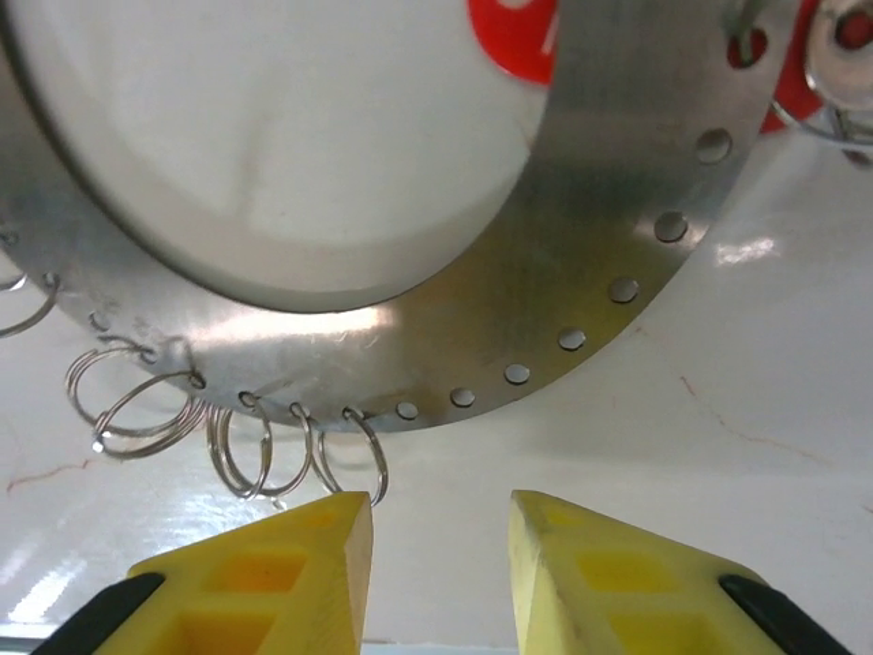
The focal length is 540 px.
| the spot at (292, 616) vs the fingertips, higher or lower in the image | lower |
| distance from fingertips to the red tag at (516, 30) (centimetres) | 8 |
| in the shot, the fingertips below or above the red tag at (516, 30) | below |
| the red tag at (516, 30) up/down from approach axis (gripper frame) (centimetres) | 8 up |
